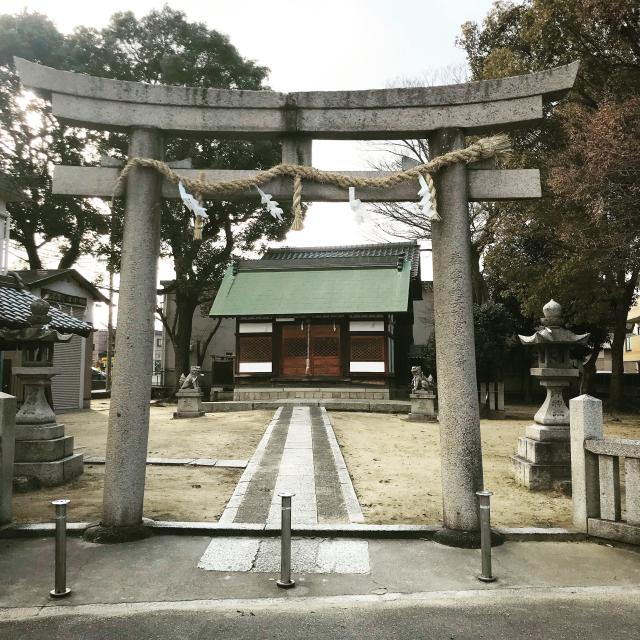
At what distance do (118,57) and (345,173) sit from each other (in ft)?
76.4

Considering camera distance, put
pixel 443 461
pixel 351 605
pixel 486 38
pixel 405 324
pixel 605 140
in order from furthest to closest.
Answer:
pixel 405 324 → pixel 486 38 → pixel 605 140 → pixel 443 461 → pixel 351 605

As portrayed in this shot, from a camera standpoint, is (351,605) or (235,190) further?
(235,190)

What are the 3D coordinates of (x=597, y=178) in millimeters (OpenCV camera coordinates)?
(5786, -2950, 10602)

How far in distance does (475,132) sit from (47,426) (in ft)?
26.0

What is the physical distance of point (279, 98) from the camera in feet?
18.1

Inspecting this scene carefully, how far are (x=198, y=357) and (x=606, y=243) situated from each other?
25499 mm

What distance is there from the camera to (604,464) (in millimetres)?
5270

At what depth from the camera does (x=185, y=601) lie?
396 cm

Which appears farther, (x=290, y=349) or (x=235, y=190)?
(x=290, y=349)

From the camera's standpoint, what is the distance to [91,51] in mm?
23422

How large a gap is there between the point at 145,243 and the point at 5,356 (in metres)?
16.9

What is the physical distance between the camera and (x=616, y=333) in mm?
18578

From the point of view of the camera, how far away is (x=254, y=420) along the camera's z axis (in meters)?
16.7

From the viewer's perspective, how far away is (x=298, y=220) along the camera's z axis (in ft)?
17.7

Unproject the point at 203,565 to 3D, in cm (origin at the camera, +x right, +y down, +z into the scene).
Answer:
(-106, 223, 462)

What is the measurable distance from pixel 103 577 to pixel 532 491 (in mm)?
6367

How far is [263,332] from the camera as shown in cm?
2236

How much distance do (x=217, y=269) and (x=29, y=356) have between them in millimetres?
18423

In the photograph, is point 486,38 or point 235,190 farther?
point 486,38

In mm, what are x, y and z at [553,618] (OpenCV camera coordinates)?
(1699, 2172, 3699)

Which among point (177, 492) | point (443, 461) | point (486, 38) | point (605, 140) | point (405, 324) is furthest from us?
point (405, 324)

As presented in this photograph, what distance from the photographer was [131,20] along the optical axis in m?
24.2
